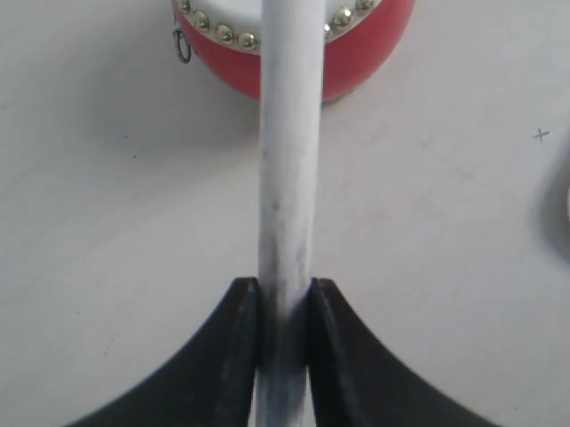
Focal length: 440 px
[INFO] which farther point (497, 348) or point (206, 328): Point (497, 348)
[INFO] camera proximity point (24, 72) vs point (416, 74): Point (416, 74)
[INFO] point (221, 227) depth from viewpoint: 12.2 in
[INFO] point (460, 60) camera range: 11.4 in
